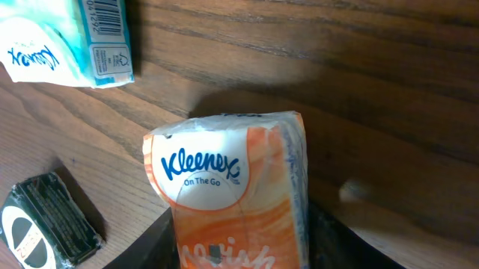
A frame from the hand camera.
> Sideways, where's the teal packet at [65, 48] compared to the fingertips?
Roughly 0.062 m left for the teal packet at [65, 48].
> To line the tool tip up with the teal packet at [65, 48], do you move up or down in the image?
Looks like up.
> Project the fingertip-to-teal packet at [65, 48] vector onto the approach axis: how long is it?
0.020 m ahead.
